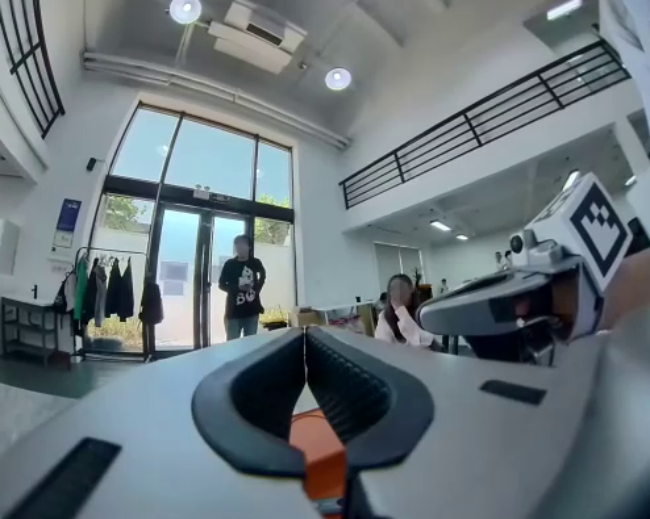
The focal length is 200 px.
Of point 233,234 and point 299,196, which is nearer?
point 233,234

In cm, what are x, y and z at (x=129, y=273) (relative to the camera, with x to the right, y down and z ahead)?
(-243.4, 25.9, 183.3)

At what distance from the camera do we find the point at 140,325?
208.4cm

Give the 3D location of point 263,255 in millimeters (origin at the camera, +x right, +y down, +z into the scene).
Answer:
(-1102, -60, 3469)

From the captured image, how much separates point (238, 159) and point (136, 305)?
10.252ft

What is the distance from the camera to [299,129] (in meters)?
3.97

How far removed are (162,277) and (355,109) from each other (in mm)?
5509

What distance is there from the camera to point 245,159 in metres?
3.47

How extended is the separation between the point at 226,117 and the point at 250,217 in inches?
84.20

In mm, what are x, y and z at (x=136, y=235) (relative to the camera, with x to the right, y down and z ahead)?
(-2733, -272, 2141)

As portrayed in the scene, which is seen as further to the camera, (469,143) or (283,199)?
(283,199)

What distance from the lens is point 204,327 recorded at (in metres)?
2.70

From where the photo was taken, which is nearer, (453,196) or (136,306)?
(136,306)

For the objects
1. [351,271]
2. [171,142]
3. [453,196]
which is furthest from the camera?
[351,271]

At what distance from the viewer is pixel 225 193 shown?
314.4 centimetres

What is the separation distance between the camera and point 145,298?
6.404ft

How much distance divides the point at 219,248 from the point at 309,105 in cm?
431.1

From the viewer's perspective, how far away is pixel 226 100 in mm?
2914

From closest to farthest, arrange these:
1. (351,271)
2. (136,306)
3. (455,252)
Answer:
(136,306)
(351,271)
(455,252)

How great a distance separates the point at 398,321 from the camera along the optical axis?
1278 mm

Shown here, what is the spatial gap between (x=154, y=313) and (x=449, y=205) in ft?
17.56

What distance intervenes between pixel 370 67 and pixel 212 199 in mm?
4605

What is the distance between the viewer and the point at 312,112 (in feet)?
14.02
